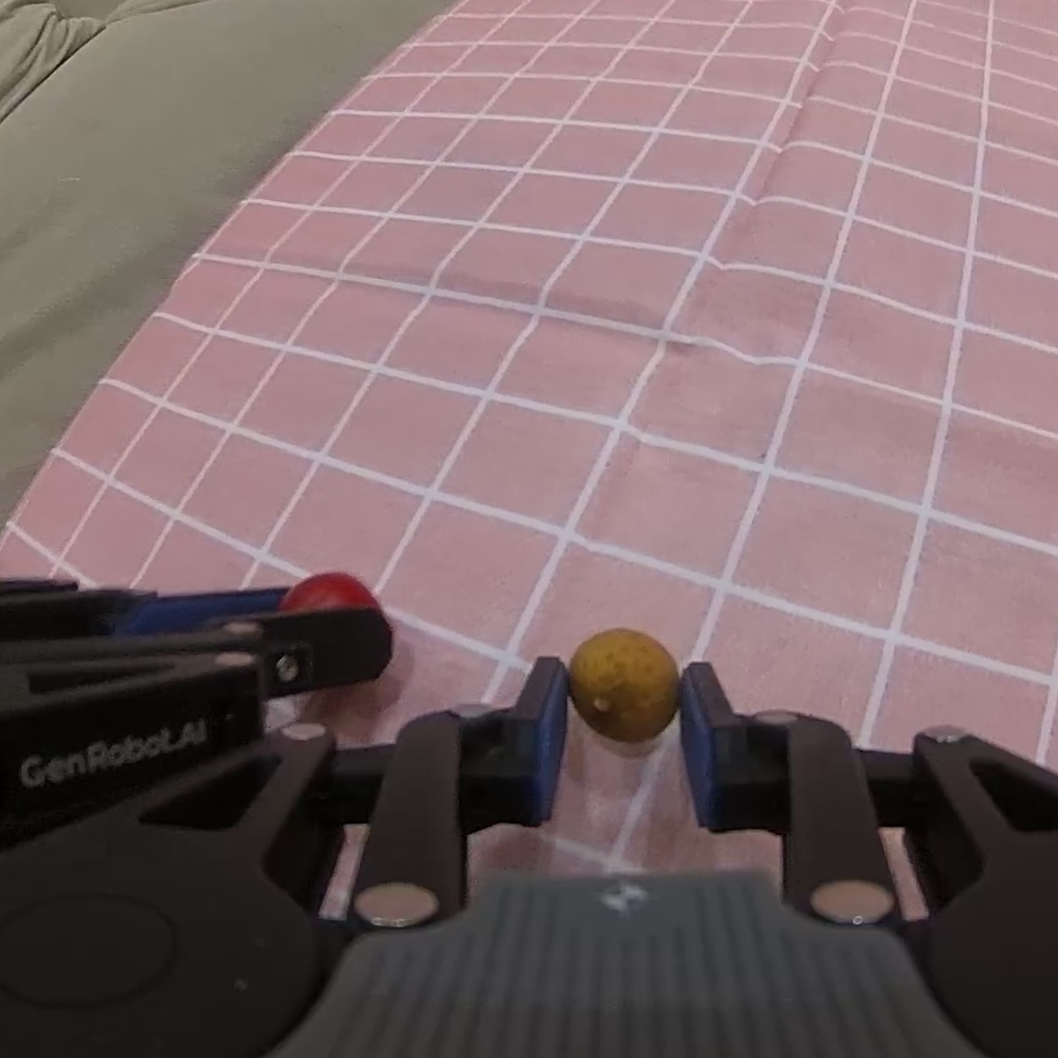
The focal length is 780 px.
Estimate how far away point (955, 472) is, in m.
0.21
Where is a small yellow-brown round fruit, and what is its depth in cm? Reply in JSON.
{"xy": [621, 686], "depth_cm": 14.1}
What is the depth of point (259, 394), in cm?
26.5
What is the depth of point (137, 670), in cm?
10.0
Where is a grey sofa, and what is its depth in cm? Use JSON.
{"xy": [14, 143], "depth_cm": 47.3}
